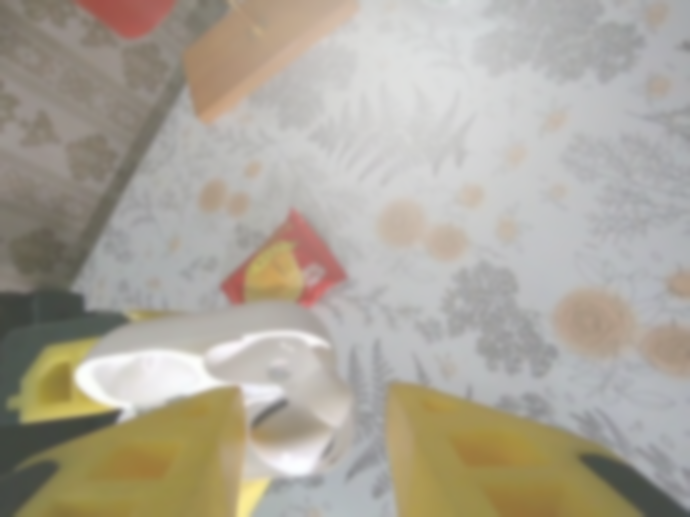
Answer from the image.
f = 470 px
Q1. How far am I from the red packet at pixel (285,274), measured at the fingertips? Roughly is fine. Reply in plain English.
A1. 0.30 metres away.

